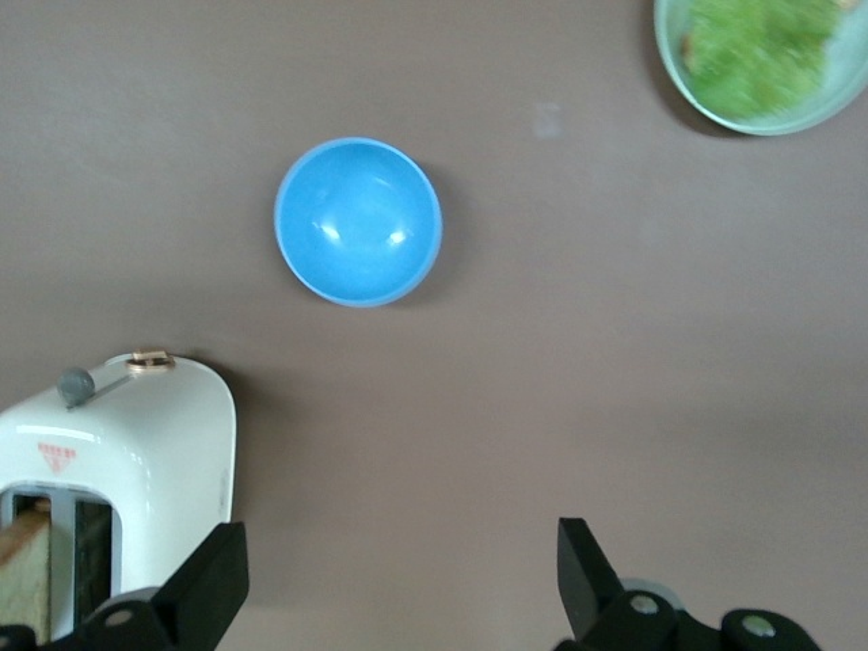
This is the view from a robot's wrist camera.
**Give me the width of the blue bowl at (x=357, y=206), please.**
approx. 13.7cm

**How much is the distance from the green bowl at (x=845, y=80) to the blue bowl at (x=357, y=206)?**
approx. 44.1cm

